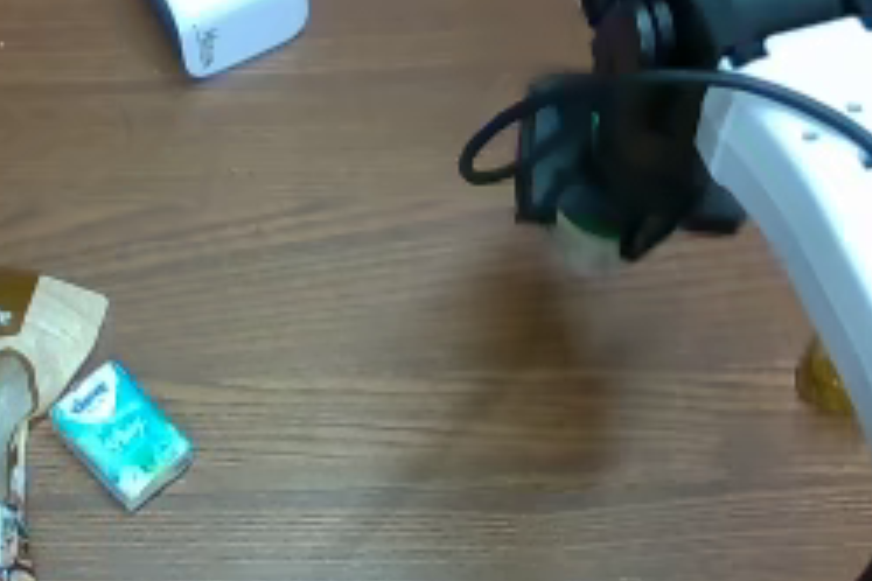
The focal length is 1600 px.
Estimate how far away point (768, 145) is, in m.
0.54
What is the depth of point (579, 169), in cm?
74.2
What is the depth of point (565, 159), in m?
0.74
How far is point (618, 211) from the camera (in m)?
0.74
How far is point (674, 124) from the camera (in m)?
0.59
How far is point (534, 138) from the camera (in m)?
0.74
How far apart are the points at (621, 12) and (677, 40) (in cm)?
2.5
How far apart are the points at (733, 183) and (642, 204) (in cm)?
17.0
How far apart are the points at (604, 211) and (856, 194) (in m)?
0.23
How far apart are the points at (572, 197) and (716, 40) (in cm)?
19.7
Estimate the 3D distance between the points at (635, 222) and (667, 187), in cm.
4.2
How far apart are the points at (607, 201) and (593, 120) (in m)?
0.05
